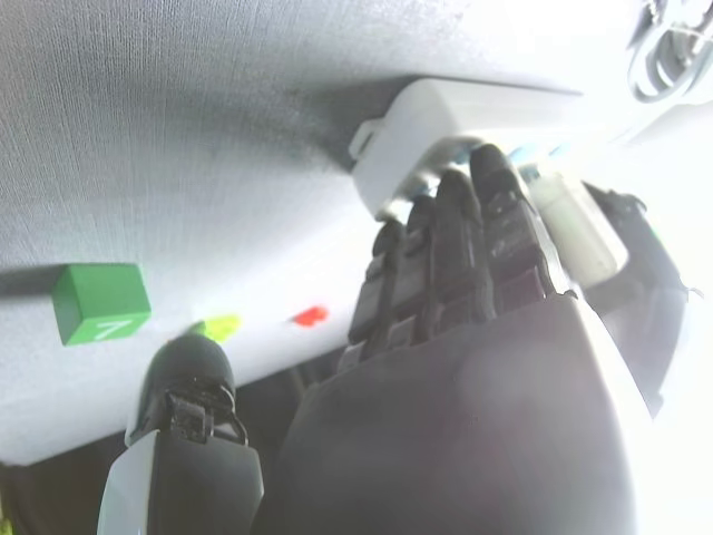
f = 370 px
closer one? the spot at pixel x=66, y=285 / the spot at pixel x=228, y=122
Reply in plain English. The spot at pixel x=228, y=122, by the look of it.
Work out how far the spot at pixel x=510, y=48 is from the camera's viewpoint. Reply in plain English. 7.4 in or so.
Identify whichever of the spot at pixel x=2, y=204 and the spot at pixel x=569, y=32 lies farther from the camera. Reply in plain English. The spot at pixel x=569, y=32 is more distant.
